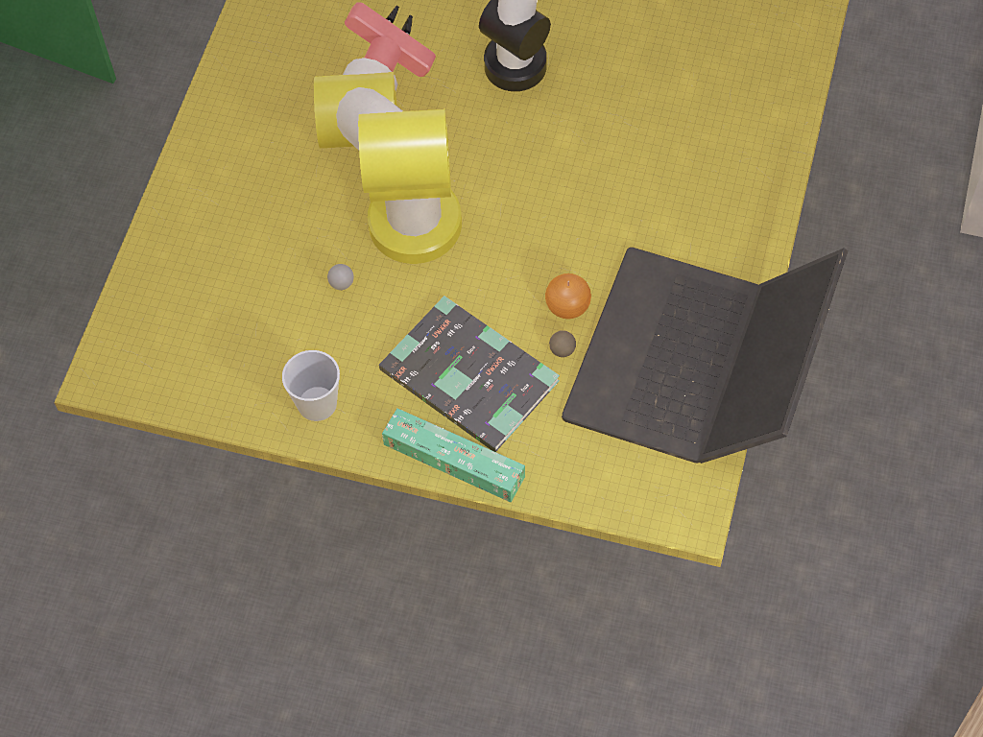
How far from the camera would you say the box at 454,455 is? 8.7 ft
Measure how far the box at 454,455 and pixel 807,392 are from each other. 3.7 ft
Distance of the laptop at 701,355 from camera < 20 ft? yes
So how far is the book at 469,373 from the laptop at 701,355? 1.1 ft
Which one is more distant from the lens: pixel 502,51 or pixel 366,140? pixel 502,51
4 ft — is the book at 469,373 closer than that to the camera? no
